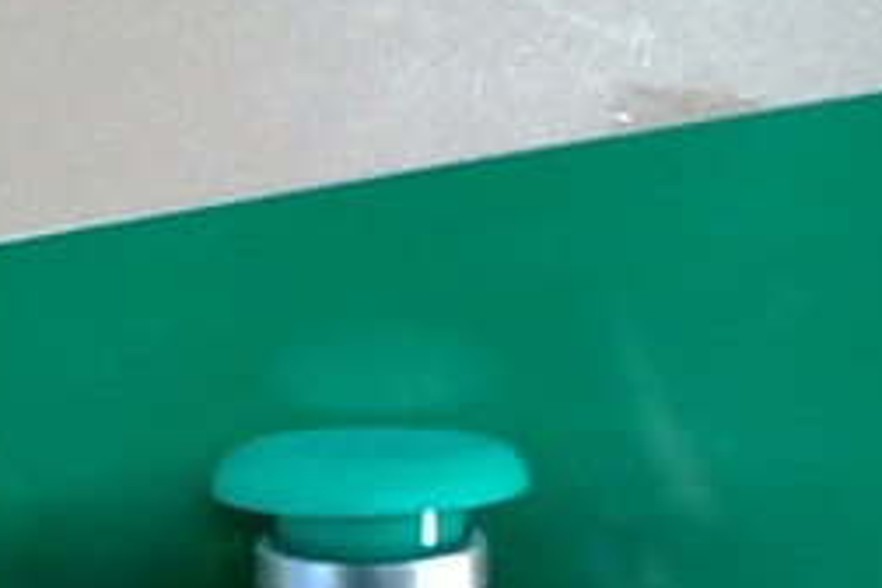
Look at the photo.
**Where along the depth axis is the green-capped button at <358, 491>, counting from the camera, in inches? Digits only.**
6.5

